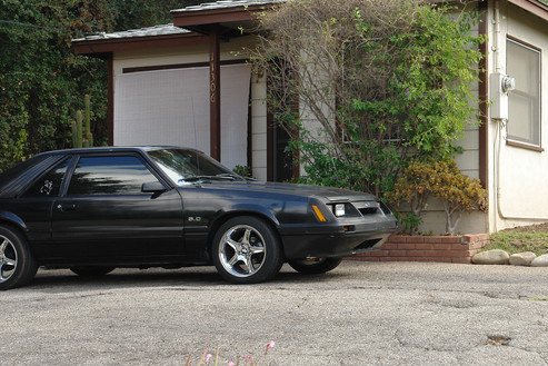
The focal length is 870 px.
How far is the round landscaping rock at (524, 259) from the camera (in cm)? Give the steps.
Edges: (509, 257), (536, 257)
Physical size ≈ 32.0 cm
Size in pixels = 536 − 509 = 27 px
Distance = focal length × physical size / size in pixels = 870 × 32.0 / 27 = 1031.1 cm
